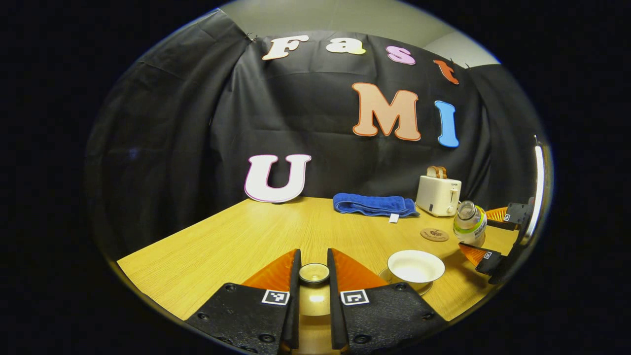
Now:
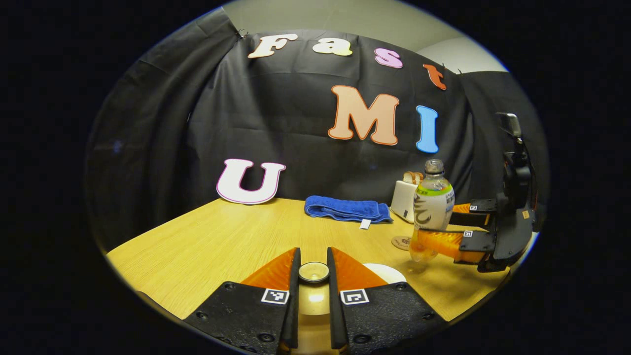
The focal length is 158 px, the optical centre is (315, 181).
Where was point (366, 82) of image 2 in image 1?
[383, 79]
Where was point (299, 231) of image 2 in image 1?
[332, 227]
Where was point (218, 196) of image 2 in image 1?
[246, 196]
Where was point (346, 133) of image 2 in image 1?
[371, 130]
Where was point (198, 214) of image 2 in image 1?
[228, 214]
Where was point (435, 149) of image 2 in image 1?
[456, 143]
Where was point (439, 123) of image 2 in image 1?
[457, 117]
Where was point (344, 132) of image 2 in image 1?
[368, 129]
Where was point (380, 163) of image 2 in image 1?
[405, 159]
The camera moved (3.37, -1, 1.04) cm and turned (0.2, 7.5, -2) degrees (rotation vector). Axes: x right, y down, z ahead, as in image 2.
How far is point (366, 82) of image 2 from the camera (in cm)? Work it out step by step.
Match in image 1: (383, 79)
Lens distortion: too large to triangulate
Depth ≈ 69.8 cm
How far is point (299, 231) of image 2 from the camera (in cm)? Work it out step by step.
Match in image 1: (332, 227)
Lens distortion: too large to triangulate
Depth ≈ 43.3 cm
